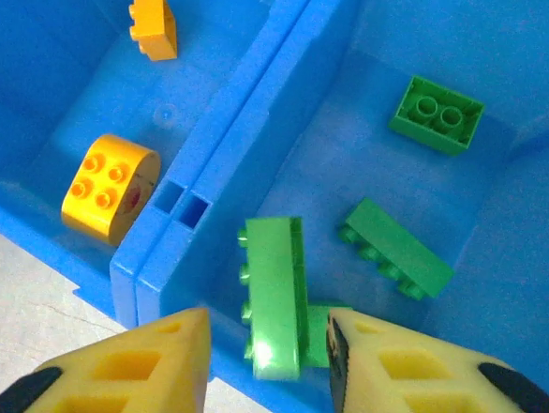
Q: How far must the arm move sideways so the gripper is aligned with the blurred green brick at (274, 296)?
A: right: 2 mm
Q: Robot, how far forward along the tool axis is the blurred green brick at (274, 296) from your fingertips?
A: 15 mm
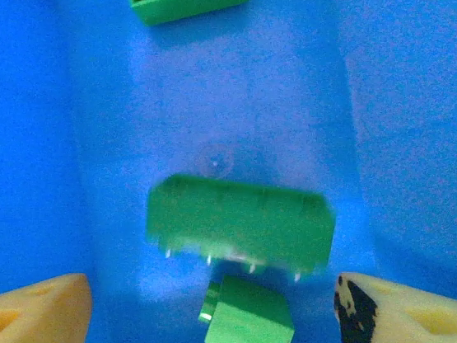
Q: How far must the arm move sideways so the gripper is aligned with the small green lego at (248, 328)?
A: right: 13 mm
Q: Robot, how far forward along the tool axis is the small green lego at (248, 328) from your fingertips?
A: 10 mm
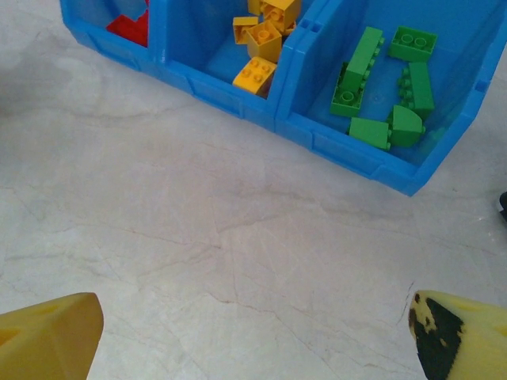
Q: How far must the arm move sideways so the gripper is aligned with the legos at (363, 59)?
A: right: 117 mm
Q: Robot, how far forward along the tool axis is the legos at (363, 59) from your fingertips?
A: 287 mm
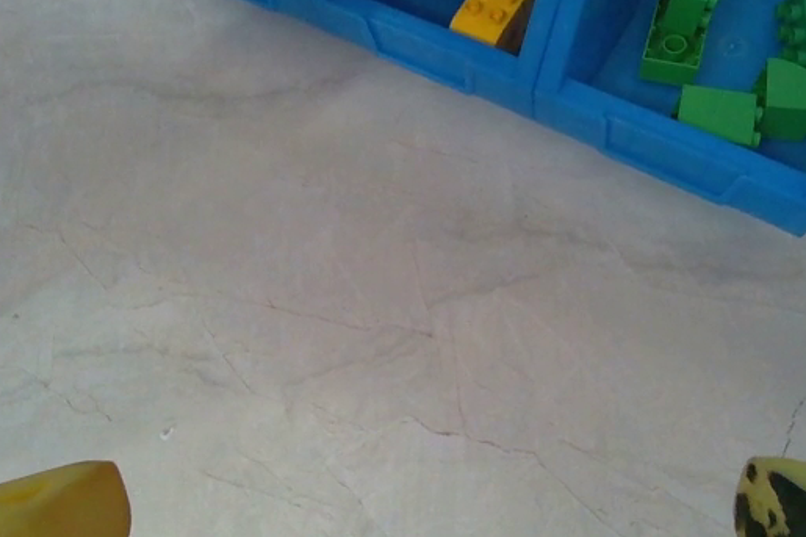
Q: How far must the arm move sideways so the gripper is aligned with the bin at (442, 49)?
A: right: 9 mm
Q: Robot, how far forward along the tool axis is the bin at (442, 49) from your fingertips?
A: 293 mm
